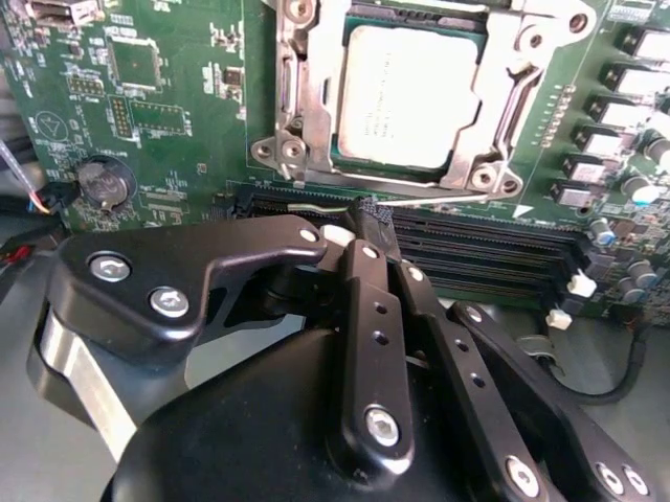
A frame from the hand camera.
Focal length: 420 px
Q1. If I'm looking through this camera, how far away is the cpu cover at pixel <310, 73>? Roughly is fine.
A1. The depth is 13 centimetres.

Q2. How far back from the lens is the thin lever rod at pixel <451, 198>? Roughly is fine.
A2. It's roughly 16 centimetres from the lens.

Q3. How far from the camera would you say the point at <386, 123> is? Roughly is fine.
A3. 14 centimetres.

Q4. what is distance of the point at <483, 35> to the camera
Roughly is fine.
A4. Approximately 12 centimetres.

